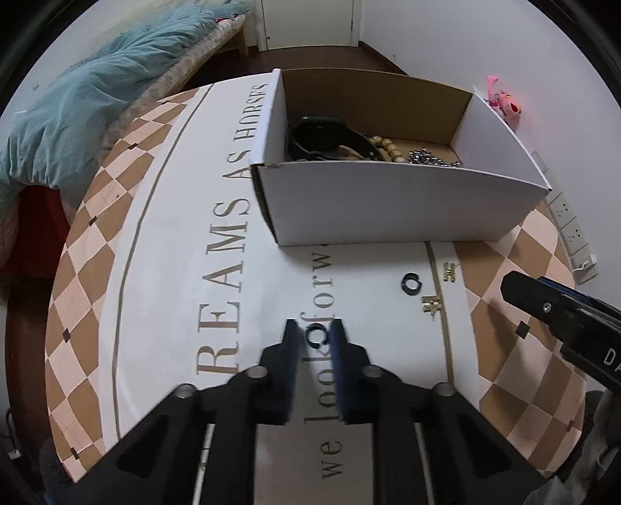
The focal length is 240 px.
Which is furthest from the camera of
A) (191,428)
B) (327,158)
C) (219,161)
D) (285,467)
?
(219,161)

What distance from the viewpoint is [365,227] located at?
5.23 inches

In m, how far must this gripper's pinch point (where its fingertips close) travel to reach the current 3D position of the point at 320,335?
0.008

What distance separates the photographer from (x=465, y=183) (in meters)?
0.095

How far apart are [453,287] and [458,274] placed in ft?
0.037

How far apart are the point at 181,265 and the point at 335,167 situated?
12.2 centimetres

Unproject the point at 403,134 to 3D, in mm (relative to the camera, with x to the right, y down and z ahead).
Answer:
(88, -124, 192)

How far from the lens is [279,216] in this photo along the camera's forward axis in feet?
0.395

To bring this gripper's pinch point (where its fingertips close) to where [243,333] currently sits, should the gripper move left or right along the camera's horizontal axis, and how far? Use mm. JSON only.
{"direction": "left", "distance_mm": 39}

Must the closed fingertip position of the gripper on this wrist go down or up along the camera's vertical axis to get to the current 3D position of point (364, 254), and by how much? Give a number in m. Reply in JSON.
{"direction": "up", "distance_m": 0.041}

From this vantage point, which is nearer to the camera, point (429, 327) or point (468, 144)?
point (429, 327)

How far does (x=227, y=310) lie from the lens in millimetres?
135

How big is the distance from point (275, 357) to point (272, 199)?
7.0 centimetres

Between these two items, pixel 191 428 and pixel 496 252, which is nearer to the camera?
pixel 191 428

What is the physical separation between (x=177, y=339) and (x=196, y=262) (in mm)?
53

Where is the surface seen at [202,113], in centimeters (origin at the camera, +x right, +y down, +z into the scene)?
(-13.7, -18.9, 23.4)

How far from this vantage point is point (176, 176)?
185mm

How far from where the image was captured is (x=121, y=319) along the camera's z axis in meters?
0.130

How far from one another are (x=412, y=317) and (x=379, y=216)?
6.3cm

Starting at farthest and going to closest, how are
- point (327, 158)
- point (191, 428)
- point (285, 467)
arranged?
point (327, 158), point (285, 467), point (191, 428)

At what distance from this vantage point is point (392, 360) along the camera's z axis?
12.2 cm

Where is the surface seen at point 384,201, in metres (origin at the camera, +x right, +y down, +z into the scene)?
(0.036, -0.031, 0.111)

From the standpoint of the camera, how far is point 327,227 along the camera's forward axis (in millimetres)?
133

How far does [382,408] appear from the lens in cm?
6.1

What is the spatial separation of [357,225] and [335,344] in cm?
6.7

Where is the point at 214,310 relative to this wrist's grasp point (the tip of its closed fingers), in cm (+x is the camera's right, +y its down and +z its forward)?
(-5.9, -0.6, 0.5)
